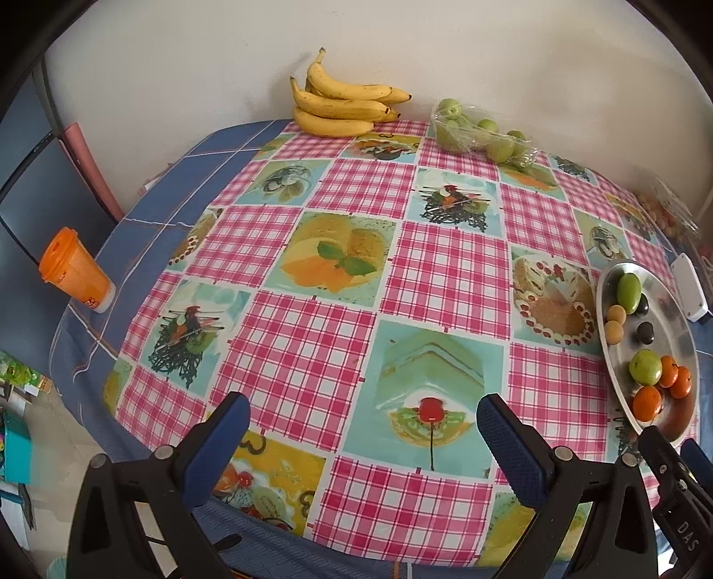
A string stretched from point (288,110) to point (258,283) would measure 49 cm.
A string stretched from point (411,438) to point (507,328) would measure 13 cm.
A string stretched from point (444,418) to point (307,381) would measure 11 cm.
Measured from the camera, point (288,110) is 48 cm away.
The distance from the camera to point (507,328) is 22 cm.
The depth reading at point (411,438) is 18 cm.
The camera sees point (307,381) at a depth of 21 cm.
